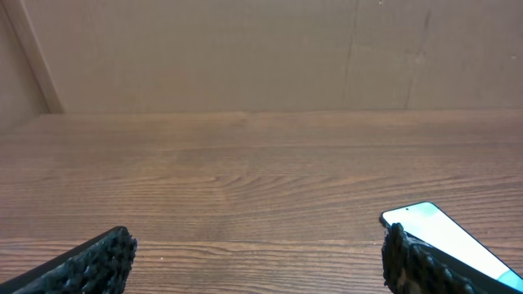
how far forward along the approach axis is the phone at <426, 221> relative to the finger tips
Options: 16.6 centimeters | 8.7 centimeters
16.6 centimeters
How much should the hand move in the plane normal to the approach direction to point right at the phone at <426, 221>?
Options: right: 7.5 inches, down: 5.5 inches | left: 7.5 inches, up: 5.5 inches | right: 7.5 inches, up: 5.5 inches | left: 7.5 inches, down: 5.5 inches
right: 7.5 inches, down: 5.5 inches
